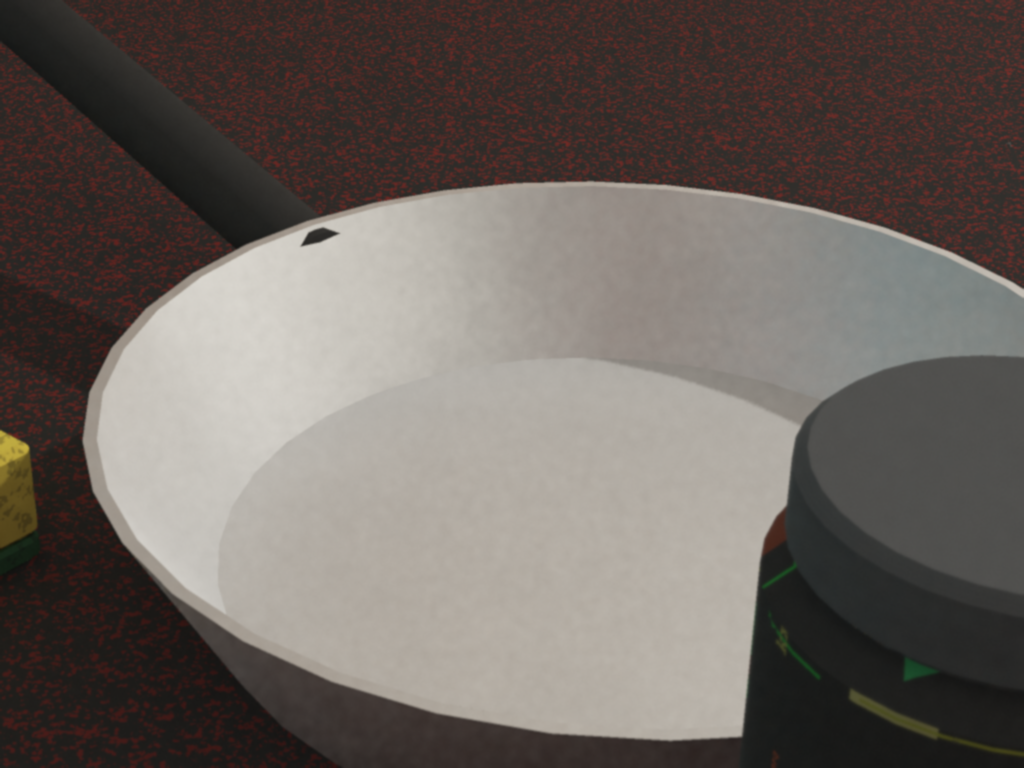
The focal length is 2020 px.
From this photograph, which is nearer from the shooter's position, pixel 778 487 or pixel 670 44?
pixel 778 487

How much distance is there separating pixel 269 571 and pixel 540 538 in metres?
0.065

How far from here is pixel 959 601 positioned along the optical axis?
25.3 centimetres

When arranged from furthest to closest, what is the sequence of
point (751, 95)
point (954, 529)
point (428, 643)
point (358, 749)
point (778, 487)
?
point (751, 95) > point (778, 487) > point (428, 643) > point (358, 749) > point (954, 529)

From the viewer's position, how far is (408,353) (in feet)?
1.786

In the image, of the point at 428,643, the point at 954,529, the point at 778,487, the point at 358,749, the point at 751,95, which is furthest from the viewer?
the point at 751,95

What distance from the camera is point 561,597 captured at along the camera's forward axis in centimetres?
45.9

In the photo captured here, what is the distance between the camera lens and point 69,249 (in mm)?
618

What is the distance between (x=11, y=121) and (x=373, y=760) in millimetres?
382

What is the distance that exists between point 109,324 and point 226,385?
0.089 metres

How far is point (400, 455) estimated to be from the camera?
51.1cm

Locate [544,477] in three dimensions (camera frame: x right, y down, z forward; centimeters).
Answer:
(0.8, 2.3, 50.4)

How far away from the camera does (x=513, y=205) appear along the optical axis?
0.556m

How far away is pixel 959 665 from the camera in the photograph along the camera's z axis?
0.842ft

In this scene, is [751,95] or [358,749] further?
[751,95]

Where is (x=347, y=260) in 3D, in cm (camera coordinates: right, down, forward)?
(-4.4, -3.3, 53.7)

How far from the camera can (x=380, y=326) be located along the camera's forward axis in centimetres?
54.0

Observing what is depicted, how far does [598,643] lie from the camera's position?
1.458 feet

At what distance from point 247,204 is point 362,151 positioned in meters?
0.153

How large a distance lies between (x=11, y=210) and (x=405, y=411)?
0.183 metres

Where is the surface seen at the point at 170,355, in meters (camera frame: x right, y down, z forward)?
(-0.082, -0.007, 0.487)

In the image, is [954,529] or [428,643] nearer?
[954,529]

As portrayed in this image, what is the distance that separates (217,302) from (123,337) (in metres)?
0.037
